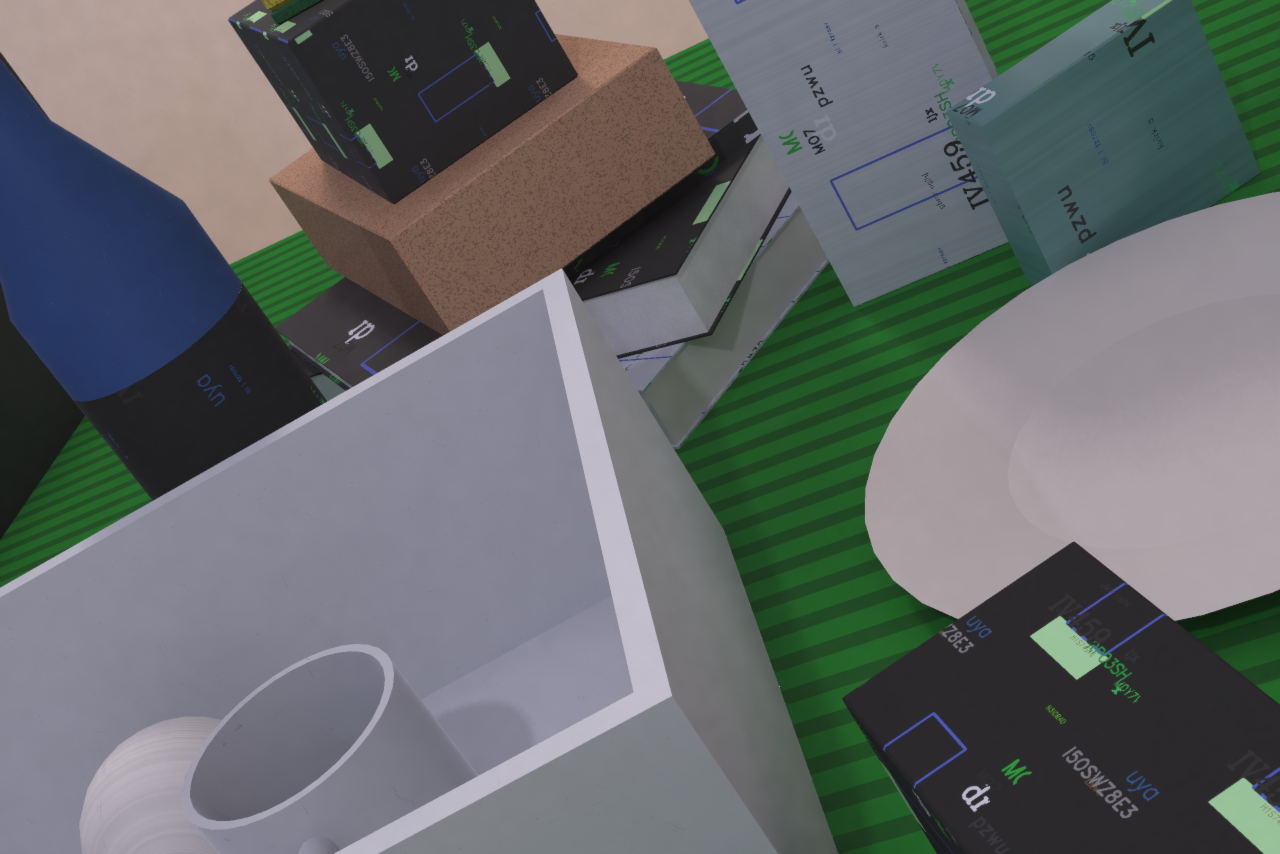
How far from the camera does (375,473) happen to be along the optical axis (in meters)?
0.643

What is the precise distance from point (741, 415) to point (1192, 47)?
220mm

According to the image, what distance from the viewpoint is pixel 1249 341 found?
602mm

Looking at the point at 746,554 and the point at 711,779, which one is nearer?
the point at 711,779

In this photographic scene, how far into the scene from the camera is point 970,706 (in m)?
0.414

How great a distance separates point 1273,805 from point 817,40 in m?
0.424

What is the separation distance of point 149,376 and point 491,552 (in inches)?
5.40

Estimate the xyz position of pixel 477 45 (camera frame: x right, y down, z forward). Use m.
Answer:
(-0.066, -0.155, 0.751)

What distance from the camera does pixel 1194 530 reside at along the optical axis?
1.771 ft

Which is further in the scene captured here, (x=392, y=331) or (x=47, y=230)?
(x=392, y=331)

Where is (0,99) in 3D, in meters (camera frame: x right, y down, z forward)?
(-0.221, -0.113, 0.638)

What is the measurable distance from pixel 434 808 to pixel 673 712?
58 mm

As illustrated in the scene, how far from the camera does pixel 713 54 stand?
3.712 feet

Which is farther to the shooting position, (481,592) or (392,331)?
(392,331)

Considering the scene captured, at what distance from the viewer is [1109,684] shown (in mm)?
397

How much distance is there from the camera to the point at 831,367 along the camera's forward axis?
738 millimetres

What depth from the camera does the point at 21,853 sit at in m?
0.691

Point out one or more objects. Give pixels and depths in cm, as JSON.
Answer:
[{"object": "box", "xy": [510, 191], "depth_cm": 74.0}]
